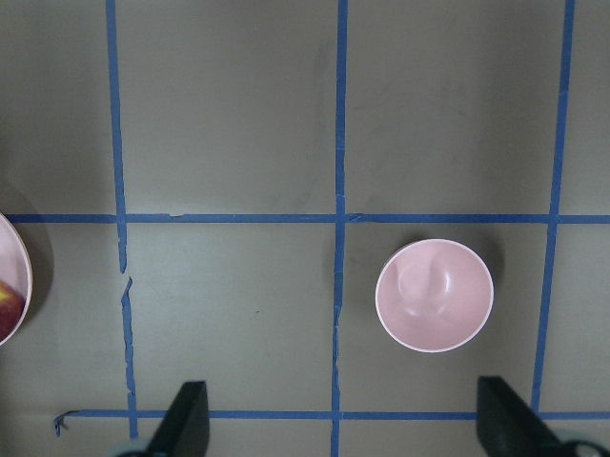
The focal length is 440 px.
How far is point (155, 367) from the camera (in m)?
0.521
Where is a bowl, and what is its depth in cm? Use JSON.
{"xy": [435, 285], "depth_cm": 50.0}
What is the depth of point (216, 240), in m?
0.495
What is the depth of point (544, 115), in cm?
47.0
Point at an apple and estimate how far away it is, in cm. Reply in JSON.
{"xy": [11, 300], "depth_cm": 49.3}
